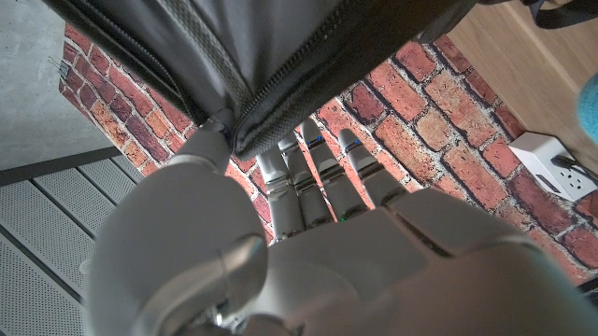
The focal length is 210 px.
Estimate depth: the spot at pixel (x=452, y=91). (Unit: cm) ~47.9 centimeters.
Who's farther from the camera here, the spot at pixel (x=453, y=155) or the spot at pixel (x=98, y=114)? The spot at pixel (x=98, y=114).
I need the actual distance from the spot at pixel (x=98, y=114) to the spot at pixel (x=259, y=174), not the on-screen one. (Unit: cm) ~62.5 centimeters.
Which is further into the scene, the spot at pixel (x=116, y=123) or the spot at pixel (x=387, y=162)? The spot at pixel (x=116, y=123).
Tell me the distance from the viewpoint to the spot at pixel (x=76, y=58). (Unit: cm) ~72.6 centimeters.
